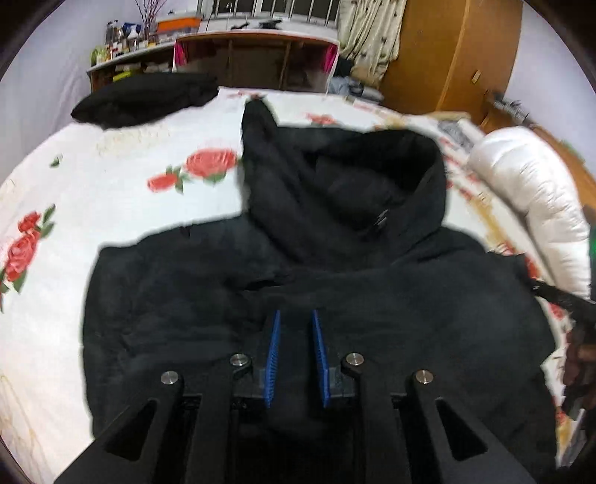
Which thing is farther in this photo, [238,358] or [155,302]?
[155,302]

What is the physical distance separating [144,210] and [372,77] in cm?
168.9

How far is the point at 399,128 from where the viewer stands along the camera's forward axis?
0.820 ft

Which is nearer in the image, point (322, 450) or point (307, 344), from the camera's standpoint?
point (322, 450)

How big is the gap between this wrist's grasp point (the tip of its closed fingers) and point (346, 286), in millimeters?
38

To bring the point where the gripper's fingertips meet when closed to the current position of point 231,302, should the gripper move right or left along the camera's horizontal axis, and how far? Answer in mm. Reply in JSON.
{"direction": "left", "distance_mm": 36}

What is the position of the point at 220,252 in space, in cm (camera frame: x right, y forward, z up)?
(-5.6, 16.8, 0.3)

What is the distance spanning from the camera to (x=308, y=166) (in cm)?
26.8

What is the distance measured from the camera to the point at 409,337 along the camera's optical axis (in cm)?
11.7

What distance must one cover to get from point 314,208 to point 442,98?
1.332 meters

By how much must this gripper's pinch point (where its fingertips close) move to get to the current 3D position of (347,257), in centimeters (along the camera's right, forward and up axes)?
(4.7, 6.7, 3.3)

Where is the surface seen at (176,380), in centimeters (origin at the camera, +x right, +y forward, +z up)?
(-4.0, 6.2, -4.2)

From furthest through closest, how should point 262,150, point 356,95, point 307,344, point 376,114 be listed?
point 356,95
point 376,114
point 262,150
point 307,344

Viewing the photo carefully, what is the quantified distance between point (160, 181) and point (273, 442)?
336 mm

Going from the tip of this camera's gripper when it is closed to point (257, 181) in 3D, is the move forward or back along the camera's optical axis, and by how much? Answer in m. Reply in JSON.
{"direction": "forward", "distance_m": 0.088}

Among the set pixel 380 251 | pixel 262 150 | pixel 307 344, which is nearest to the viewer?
pixel 307 344

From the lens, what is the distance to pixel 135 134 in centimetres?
37.4

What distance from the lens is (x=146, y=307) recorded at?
11.0cm

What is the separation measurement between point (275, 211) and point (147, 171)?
257 mm

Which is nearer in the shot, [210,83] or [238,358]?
[238,358]

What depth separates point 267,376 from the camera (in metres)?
0.071

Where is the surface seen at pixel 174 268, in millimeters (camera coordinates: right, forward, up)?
(-77, 133, -8)

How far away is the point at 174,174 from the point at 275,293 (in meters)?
0.276

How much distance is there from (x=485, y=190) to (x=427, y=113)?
765 millimetres

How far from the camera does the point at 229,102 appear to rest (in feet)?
1.948

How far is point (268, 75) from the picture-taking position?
119.1 cm

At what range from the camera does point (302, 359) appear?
10.4cm
